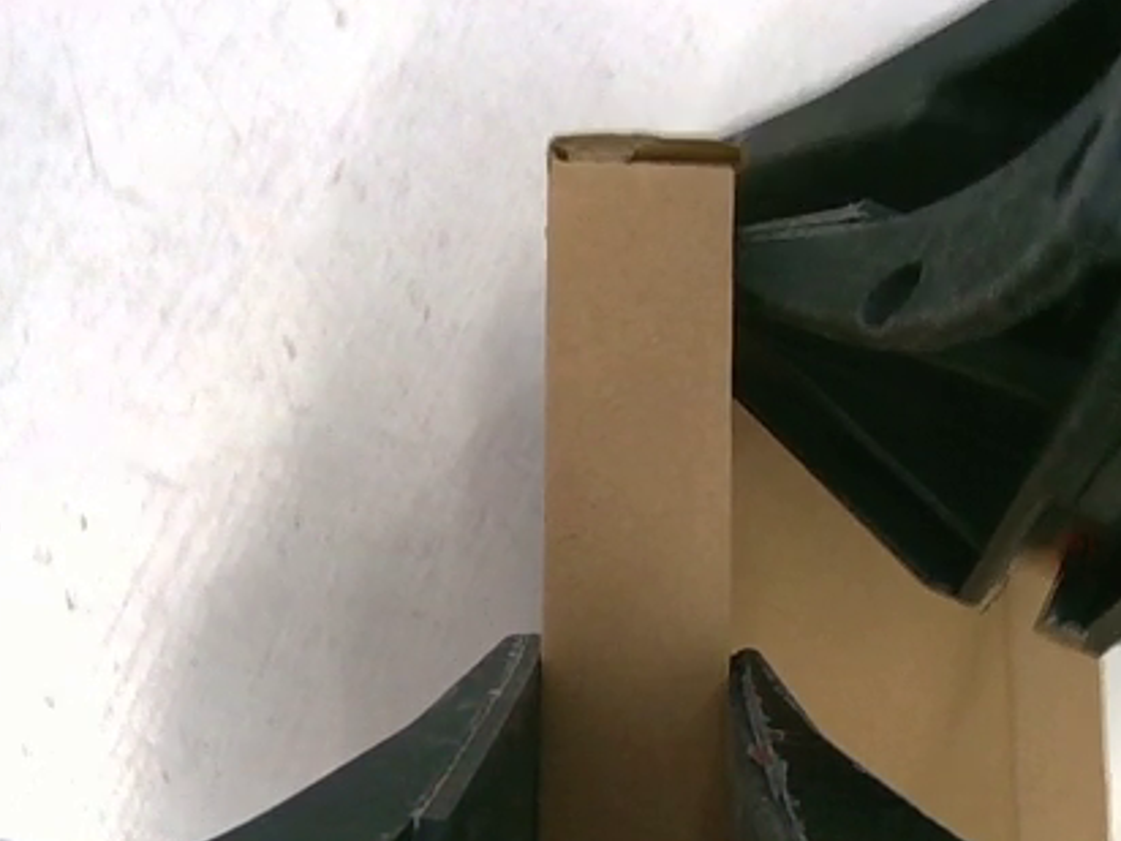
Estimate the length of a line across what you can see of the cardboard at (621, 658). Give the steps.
True span ≈ 2.3 cm
Endpoints: (545, 658), (727, 658)
Span in pixels = 727 - 545 = 182 px
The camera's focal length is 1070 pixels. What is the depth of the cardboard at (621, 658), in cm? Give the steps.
Depth = focal length · true span / span in pixels = 1070 · 2.3 / 182 = 13.5 cm
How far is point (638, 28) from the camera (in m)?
0.248
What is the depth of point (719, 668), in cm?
13.5
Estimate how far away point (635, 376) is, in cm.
13.5
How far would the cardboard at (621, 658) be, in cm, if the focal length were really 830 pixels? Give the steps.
Depth = focal length · true span / span in pixels = 830 · 2.3 / 182 = 10.5 cm
